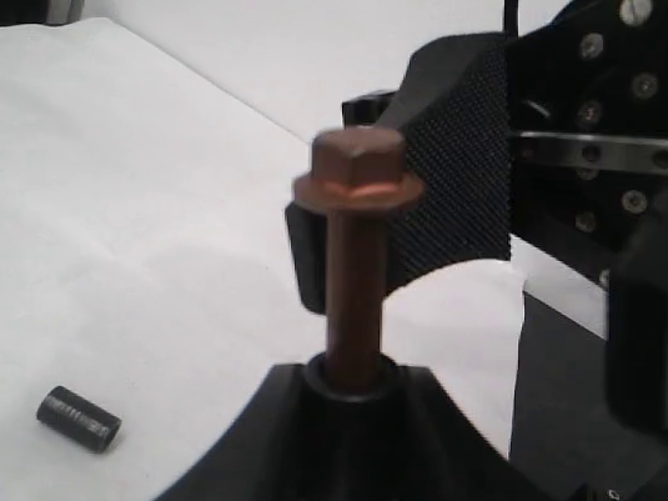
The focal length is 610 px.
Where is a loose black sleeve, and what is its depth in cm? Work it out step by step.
Position in the image: (78, 421)
Opposite edges: (44, 400), (113, 439)
Span in the image = sqrt((113 - 44)**2 + (439 - 400)**2) = 79 px
Physical span ~ 3.5 cm
Distance from the camera = focal length * physical span / span in the image = 610 * 3.5 / 79 = 27.0 cm
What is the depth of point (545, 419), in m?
0.471
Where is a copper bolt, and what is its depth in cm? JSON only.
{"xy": [357, 251], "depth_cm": 9.2}
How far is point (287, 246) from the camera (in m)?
0.497
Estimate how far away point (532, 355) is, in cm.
54.3
